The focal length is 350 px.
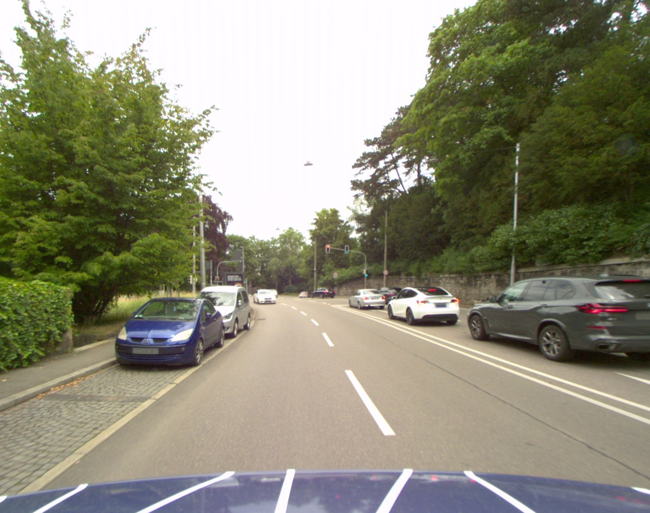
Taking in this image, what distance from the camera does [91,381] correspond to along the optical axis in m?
5.82

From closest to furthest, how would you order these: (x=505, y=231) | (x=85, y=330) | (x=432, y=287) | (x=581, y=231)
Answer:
1. (x=85, y=330)
2. (x=581, y=231)
3. (x=505, y=231)
4. (x=432, y=287)

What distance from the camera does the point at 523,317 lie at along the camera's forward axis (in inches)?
326

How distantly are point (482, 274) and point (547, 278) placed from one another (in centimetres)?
508

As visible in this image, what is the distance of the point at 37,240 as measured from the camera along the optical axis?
8.57m

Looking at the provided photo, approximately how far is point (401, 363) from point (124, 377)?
19.4ft

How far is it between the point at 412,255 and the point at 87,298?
3126 centimetres

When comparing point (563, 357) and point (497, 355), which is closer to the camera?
point (563, 357)

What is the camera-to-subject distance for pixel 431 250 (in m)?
36.1

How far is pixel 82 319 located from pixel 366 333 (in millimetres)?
10438

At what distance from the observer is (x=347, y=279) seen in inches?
1913

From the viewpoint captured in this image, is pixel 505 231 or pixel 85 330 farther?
pixel 505 231

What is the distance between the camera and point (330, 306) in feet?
97.5

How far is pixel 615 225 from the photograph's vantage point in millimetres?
14436

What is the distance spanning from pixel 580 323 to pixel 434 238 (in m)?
25.0

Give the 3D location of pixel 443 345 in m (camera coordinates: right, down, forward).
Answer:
(3.35, 2.62, 10.12)

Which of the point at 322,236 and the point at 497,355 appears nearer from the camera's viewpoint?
the point at 497,355

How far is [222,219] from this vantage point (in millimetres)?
59993

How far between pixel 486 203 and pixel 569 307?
17.6 meters

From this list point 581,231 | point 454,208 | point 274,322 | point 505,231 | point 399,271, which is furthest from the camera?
point 399,271

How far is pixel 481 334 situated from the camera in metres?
10.00

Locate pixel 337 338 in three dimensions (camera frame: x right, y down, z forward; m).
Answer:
(0.41, 2.88, 11.94)

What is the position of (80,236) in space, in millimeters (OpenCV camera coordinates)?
(-7145, -568, 9560)
